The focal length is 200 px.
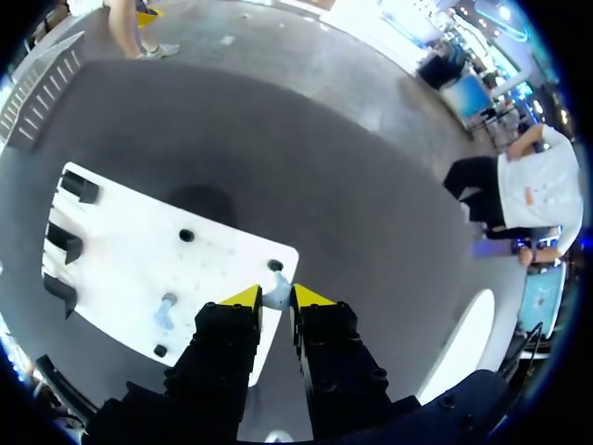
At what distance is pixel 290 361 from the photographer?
0.164 m

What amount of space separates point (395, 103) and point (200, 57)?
0.326 meters

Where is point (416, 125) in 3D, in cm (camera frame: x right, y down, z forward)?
(24.4, -16.8, 27.5)

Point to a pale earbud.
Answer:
[276, 295]

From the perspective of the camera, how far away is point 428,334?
21.2cm

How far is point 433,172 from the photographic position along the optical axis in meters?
0.256

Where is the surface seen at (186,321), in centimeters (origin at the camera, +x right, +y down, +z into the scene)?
(-8.7, 9.4, 14.1)

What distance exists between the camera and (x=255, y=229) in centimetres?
17.5

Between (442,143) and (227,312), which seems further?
(442,143)

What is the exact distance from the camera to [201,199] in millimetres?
166

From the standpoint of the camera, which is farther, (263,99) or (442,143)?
(442,143)

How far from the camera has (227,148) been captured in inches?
7.01

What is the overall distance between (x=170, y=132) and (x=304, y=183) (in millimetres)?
151

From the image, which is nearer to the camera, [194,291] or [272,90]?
[194,291]

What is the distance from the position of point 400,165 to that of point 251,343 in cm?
27.0

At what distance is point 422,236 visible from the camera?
0.225m

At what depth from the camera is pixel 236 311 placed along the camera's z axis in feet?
0.269

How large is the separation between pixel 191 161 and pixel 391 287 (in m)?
0.262
